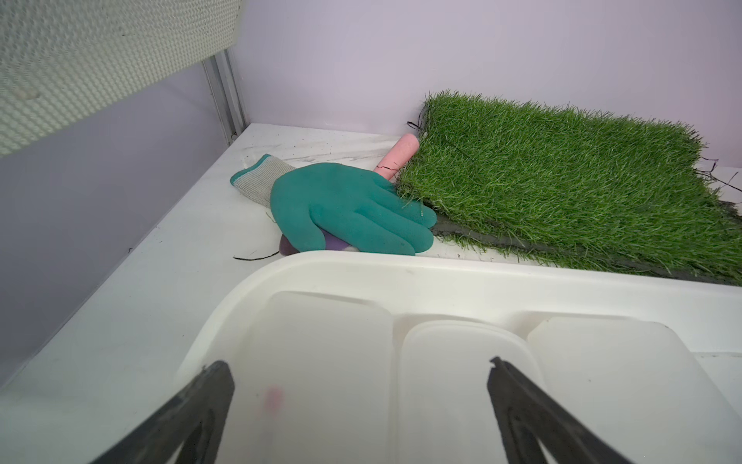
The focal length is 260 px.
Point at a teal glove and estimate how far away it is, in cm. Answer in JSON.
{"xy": [341, 198], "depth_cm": 25.7}
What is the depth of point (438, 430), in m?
0.116
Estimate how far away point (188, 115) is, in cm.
35.1
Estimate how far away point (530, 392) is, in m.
0.077
